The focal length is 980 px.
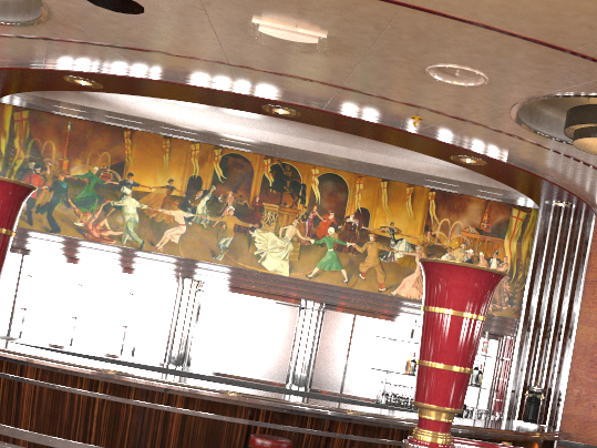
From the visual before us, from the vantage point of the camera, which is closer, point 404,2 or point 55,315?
point 404,2

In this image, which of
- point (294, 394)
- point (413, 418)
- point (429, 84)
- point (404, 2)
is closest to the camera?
point (404, 2)

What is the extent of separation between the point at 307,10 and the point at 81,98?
5652 millimetres

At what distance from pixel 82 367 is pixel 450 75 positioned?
3814 mm

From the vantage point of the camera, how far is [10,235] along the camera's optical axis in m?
4.12

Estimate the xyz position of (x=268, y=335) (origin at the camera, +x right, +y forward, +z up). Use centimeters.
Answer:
(-35, 1145, -130)

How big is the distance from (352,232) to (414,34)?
206 inches

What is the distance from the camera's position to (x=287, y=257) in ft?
37.2

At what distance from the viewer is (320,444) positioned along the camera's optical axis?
8.35 meters

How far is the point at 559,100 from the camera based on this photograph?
25.7 feet

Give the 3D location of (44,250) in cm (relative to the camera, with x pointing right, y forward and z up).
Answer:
(-281, 1123, -30)

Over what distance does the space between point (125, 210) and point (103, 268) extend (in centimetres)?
73

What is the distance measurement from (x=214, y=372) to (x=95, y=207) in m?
2.28

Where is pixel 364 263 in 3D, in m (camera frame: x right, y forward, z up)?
(0.77, 11.37, -0.46)

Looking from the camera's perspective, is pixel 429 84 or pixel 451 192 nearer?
pixel 429 84

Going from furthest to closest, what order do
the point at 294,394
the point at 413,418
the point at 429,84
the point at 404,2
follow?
the point at 294,394 > the point at 413,418 > the point at 429,84 > the point at 404,2

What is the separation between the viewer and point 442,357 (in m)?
4.01

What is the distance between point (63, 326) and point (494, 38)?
274 inches

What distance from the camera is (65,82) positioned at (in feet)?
31.5

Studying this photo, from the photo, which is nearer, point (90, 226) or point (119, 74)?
point (119, 74)

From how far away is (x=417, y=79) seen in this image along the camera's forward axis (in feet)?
24.0

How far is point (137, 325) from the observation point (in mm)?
11396

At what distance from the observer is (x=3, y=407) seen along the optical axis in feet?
28.6
